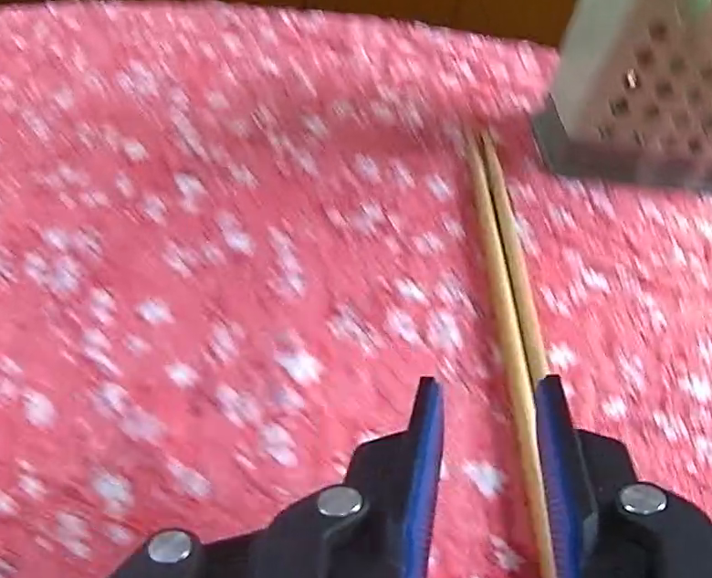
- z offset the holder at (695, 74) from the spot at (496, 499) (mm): 50
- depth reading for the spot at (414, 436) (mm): 97
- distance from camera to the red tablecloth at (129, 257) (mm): 204
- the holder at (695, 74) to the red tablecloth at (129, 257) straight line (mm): 253
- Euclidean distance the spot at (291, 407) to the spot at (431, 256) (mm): 84
